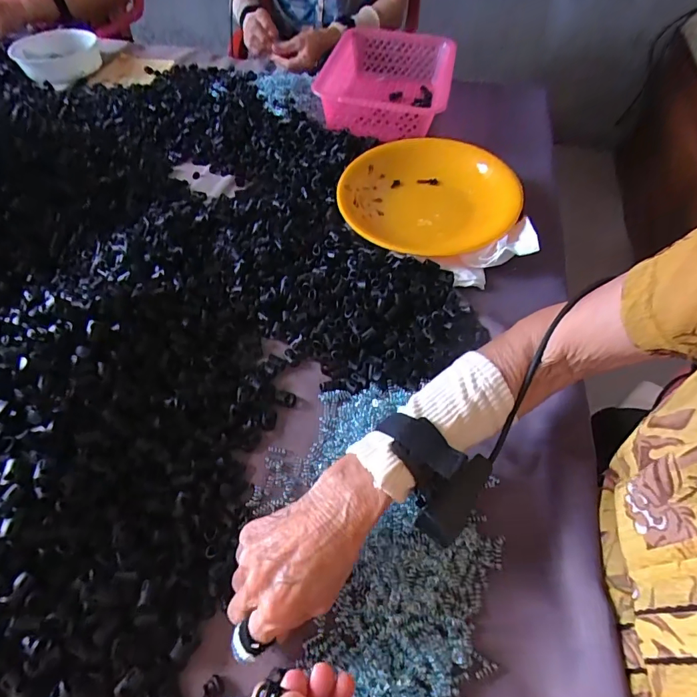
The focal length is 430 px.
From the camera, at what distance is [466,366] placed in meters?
0.351

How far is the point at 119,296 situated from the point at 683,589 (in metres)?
0.491

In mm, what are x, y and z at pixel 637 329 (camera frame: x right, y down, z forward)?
(181, -12, 271)

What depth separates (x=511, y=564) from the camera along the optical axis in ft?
1.149

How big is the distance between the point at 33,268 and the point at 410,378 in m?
0.465

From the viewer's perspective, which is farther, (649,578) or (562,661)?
(562,661)

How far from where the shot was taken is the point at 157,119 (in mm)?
725

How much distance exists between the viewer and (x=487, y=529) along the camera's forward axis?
366 mm

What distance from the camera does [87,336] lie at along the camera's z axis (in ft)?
1.276

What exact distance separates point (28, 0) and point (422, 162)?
94.1 cm

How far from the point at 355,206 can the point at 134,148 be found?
0.395 m

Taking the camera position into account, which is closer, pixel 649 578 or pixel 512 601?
pixel 649 578

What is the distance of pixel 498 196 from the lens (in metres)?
0.598

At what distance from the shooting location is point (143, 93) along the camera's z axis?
750 millimetres

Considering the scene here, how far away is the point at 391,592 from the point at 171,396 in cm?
25.1

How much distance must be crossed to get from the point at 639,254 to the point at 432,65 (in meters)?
1.068

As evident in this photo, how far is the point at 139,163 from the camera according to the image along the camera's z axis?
68.9cm

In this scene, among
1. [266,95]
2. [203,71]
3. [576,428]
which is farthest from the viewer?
[203,71]

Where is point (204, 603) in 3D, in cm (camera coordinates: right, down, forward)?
(-11.0, 19.5, 33.2)

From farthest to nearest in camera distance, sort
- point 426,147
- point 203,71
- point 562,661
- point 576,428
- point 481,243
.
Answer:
point 203,71 > point 426,147 > point 481,243 > point 576,428 > point 562,661

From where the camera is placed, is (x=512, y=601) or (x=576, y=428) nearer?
(x=512, y=601)

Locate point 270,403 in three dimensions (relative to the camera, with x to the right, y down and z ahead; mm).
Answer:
(-78, 55, 434)

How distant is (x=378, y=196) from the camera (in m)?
0.642
